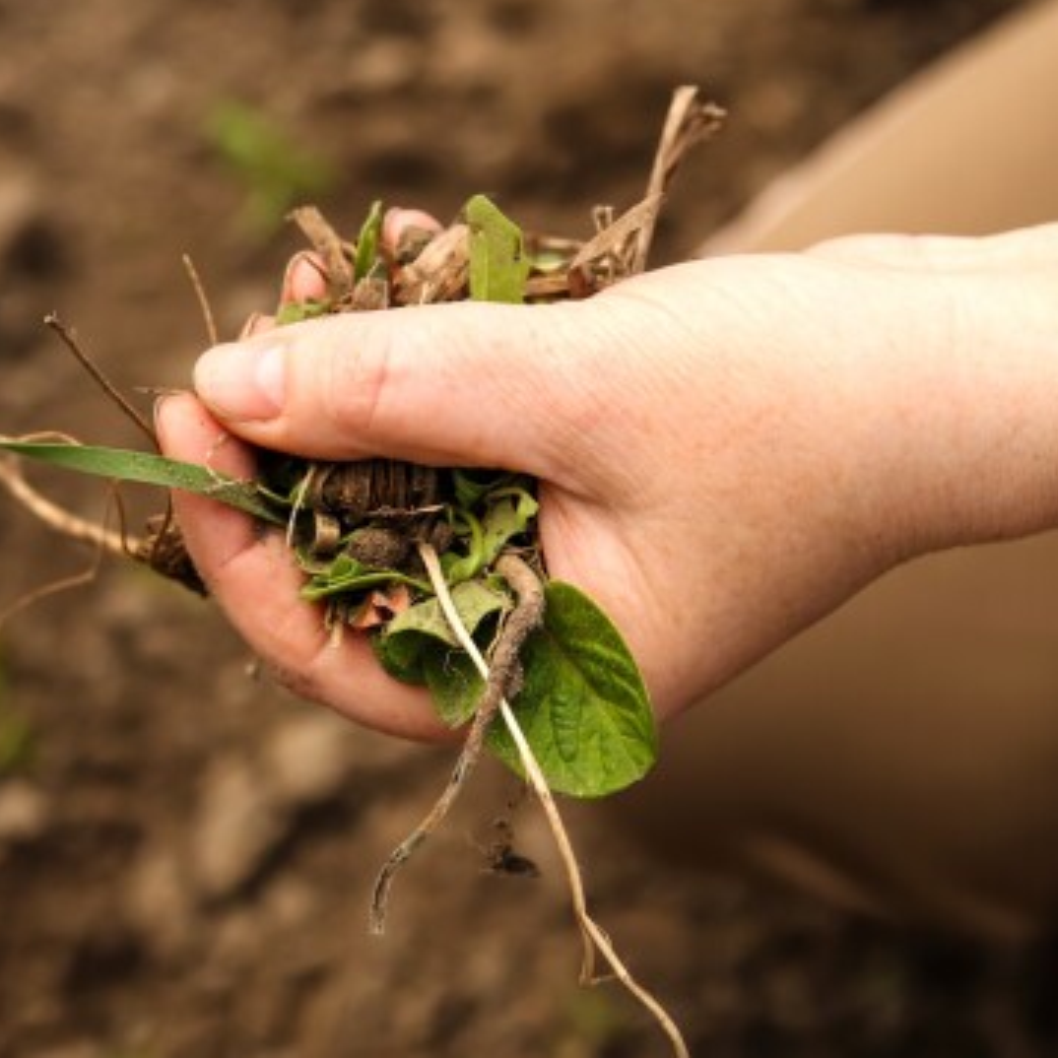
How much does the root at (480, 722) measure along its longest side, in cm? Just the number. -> 6.8
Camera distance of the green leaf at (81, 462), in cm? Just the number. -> 43.1
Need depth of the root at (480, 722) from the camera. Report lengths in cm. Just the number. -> 42.3
